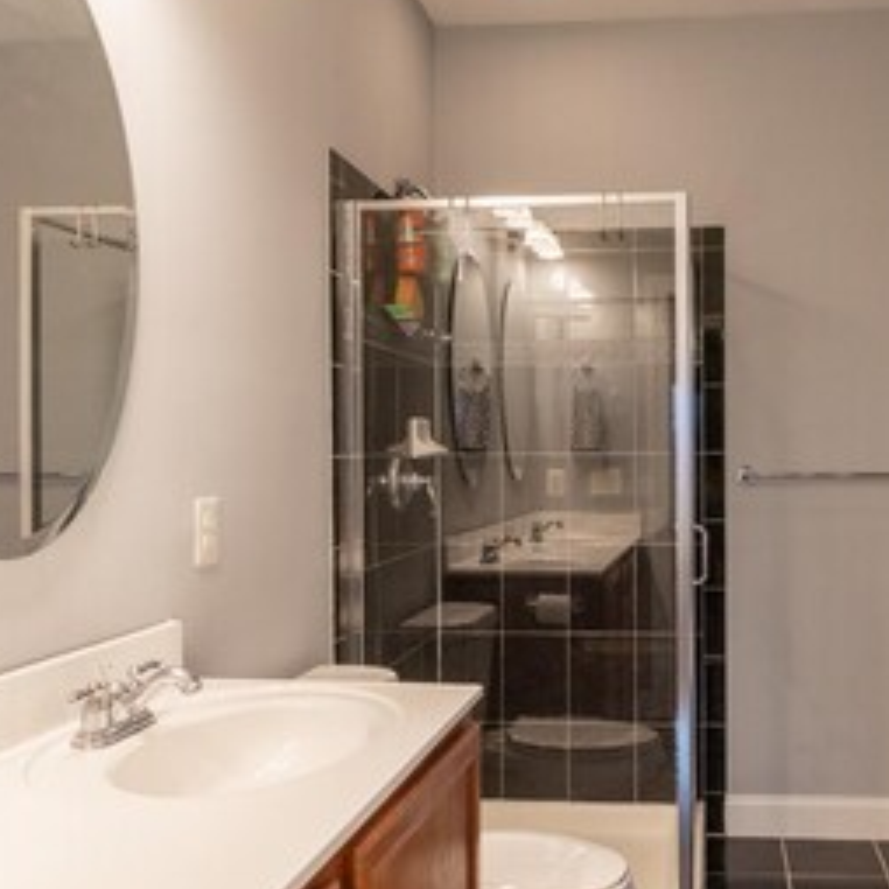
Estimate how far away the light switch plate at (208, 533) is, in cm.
188.4
